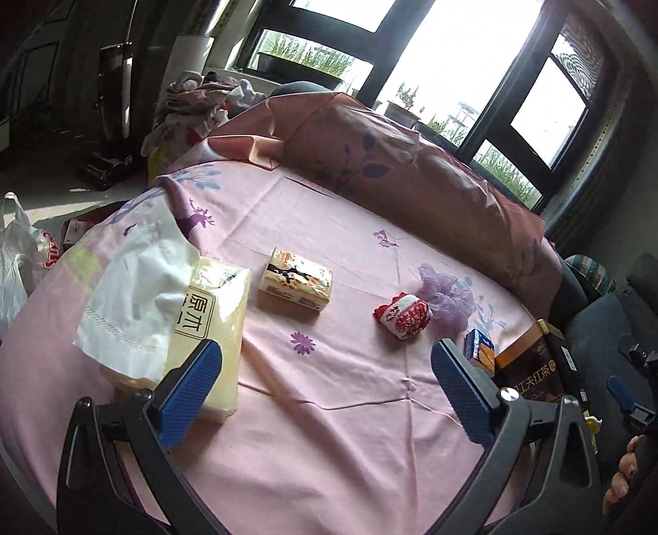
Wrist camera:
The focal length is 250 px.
Compare the depth of the big tissue pack at (210, 329) and the small tissue pack at (296, 283). Which is farther?
small tissue pack
how far is the small tissue pack at (296, 283) from the cloth at (405, 317) in real life
Measure in cm.
13.2
From the viewpoint of this shot, is the cloth at (405, 317) under 10 centimeters away? (Y/N)
N.
Tell me how far it is between the puff at (448, 296) and the point at (309, 452). Measure in cm.
28.9
Which object has the greater depth, the point at (486, 103) or the puff at (448, 296)?
point at (486, 103)
